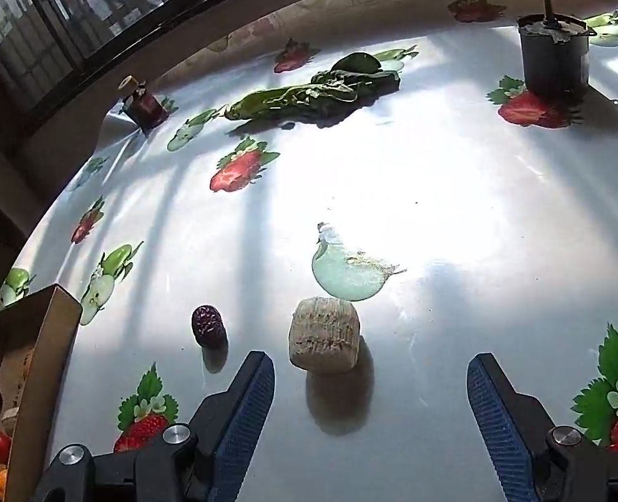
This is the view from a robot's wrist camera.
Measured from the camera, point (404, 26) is 17.6 in away.
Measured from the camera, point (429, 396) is 6.0 in away.
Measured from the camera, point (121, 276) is 12.8 in away.
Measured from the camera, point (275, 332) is 8.4 in away.
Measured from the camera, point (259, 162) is 13.6 in away.
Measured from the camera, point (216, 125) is 18.2 in away.
